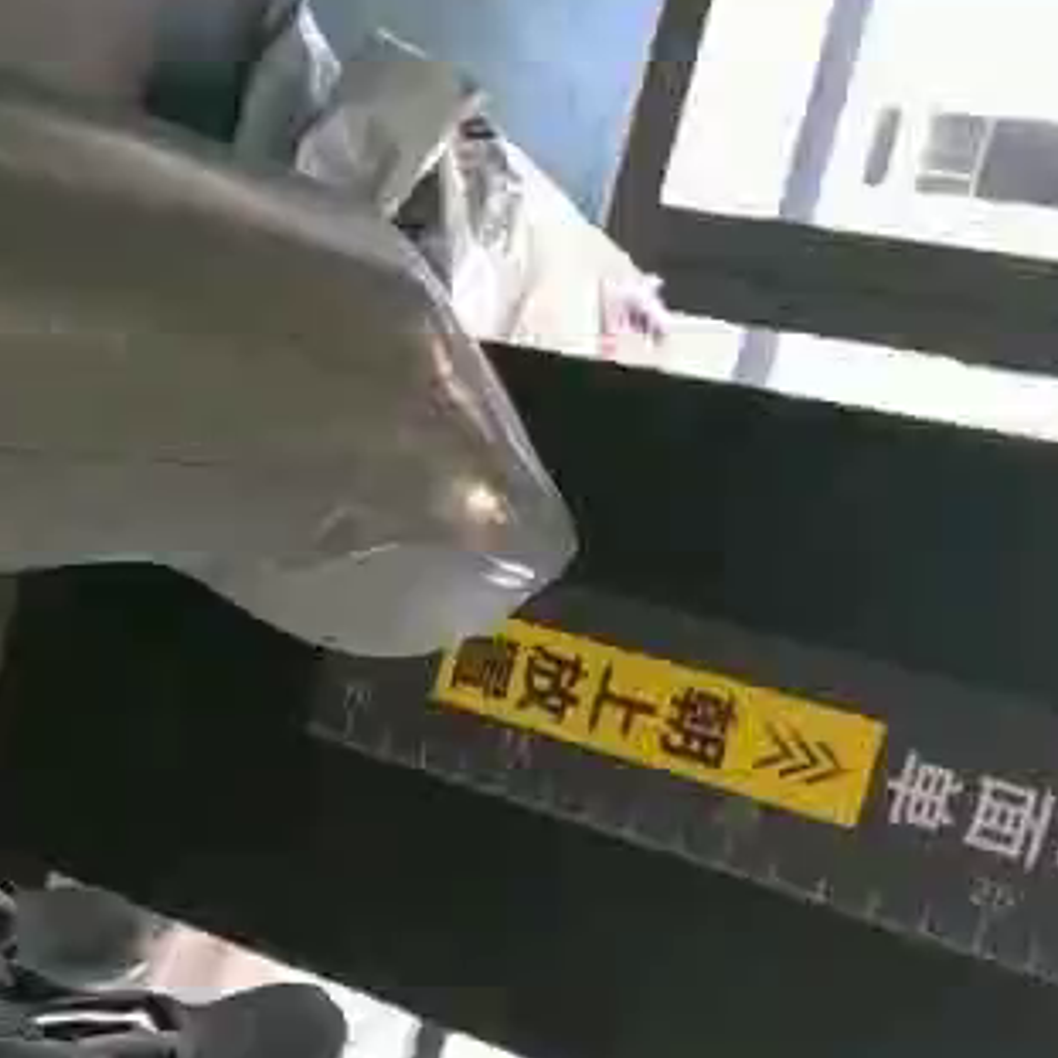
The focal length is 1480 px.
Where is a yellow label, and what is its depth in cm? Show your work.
Location: (661, 712)
Edges: (645, 767), (675, 662)
Span in pixels = √((675 - 645)² + (767 - 662)²) = 109 px
Physical span ≈ 2.3 cm
Depth = focal length × physical span / span in pixels = 1480 × 2.3 / 109 = 31.2 cm
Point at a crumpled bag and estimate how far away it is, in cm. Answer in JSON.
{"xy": [420, 130], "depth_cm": 42.5}
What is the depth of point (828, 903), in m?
0.296
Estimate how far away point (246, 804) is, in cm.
37.3
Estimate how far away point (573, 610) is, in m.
0.329
